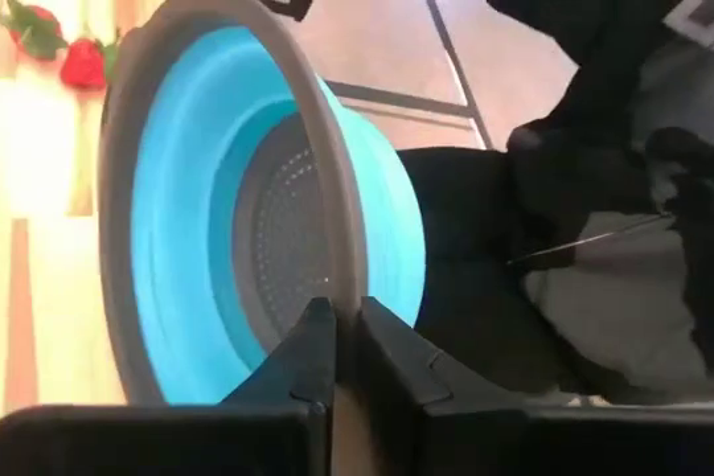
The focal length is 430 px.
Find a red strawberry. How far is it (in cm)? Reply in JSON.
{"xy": [82, 72], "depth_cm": 28.8}
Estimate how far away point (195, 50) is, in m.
0.16
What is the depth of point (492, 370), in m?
0.58
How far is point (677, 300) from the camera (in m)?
0.47
